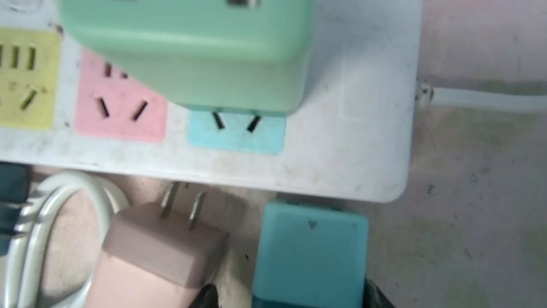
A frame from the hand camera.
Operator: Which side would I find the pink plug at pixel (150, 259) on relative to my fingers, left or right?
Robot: left
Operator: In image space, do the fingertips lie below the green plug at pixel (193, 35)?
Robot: yes
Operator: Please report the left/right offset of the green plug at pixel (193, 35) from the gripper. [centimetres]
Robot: 1.3 to the left
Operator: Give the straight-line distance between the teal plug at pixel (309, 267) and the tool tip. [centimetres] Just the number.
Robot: 2.0
